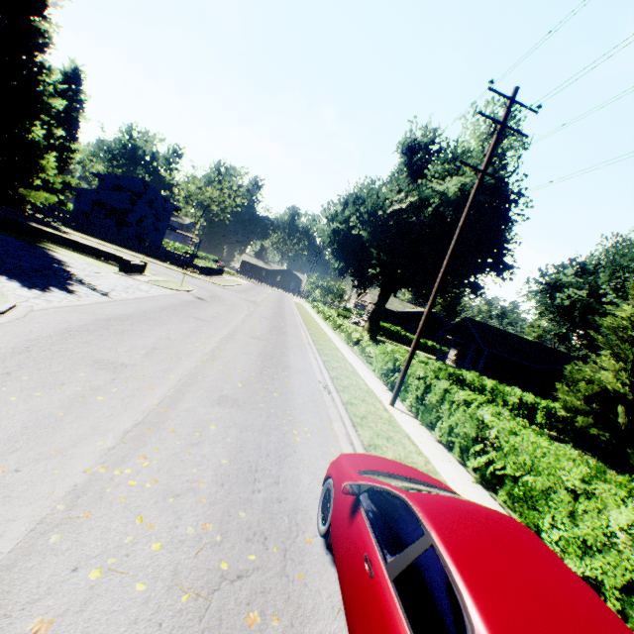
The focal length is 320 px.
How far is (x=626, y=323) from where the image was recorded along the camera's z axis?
1577 cm

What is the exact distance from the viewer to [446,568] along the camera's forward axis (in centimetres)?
237

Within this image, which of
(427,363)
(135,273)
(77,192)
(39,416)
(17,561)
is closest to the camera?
(17,561)

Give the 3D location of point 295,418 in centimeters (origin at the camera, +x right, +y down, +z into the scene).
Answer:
(-53, 253, 789)

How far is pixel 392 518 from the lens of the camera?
3092 millimetres

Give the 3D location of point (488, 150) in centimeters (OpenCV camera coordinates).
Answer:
(601, -584, 1109)

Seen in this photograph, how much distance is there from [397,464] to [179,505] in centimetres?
316

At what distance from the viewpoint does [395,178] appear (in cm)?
3306

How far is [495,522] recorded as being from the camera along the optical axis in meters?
3.03

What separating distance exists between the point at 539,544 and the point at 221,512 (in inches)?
140

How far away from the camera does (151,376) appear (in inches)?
285

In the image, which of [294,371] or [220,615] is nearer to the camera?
[220,615]

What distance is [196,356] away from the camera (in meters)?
9.70

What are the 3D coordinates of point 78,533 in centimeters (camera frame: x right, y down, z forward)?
(-242, 220, 322)

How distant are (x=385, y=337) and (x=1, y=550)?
46954 millimetres

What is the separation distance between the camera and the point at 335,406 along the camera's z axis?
32.3 feet

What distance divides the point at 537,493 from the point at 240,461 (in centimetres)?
570

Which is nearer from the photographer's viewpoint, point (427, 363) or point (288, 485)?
point (288, 485)

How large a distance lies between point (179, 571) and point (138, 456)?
1917mm

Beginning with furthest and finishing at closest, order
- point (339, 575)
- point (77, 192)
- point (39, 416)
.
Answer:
point (77, 192) > point (39, 416) > point (339, 575)

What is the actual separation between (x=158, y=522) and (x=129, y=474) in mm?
914

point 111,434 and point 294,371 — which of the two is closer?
point 111,434

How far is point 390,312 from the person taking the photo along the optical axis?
55.8 meters
